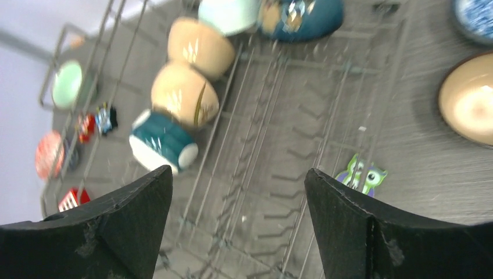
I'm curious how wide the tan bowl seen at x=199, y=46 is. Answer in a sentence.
It measures about 0.062m.
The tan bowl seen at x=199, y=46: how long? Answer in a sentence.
It's about 0.108m long.
